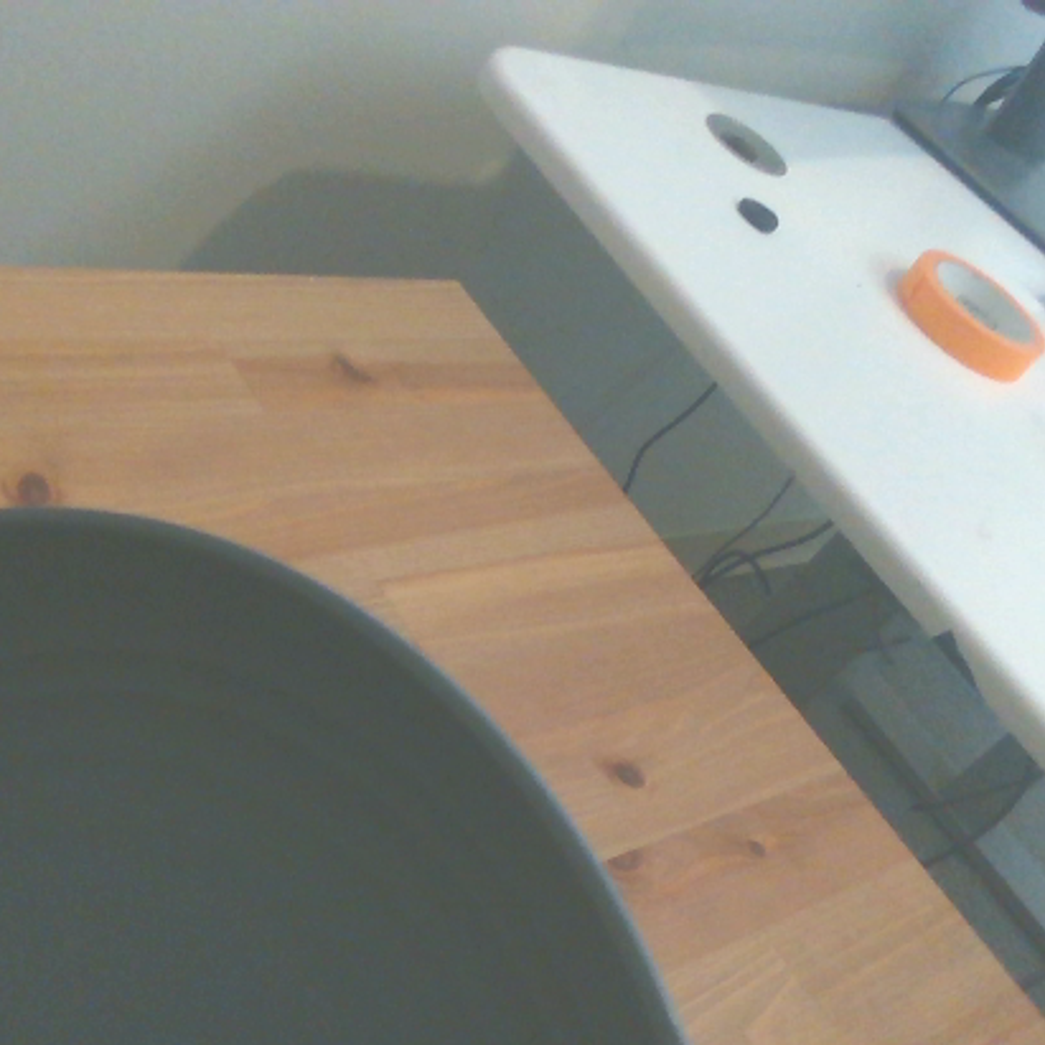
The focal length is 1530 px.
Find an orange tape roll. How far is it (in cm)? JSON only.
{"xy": [964, 311], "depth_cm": 105.2}
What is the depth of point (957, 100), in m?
1.650
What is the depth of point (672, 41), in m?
1.298
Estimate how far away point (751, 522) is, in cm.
219.0
